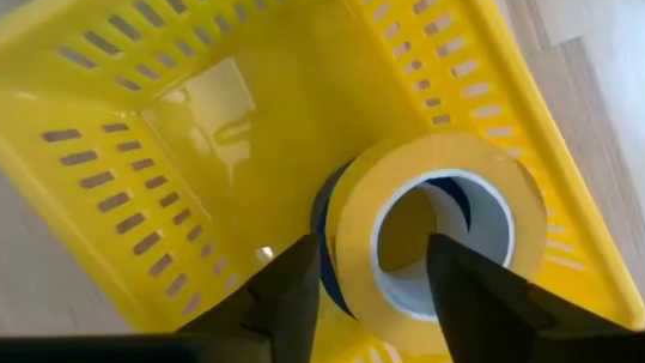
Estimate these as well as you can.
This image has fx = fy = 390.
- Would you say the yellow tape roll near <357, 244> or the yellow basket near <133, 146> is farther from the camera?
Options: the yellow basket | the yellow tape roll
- the yellow basket
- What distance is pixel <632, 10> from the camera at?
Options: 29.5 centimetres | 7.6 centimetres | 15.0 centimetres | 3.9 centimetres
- 15.0 centimetres
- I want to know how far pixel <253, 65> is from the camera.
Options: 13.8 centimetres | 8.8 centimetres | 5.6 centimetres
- 13.8 centimetres
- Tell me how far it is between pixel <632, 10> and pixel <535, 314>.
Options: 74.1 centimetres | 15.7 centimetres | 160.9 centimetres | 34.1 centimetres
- 15.7 centimetres
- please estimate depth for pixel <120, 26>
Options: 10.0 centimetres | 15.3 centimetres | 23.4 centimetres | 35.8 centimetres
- 10.0 centimetres
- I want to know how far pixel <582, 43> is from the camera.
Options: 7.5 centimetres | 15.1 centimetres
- 15.1 centimetres
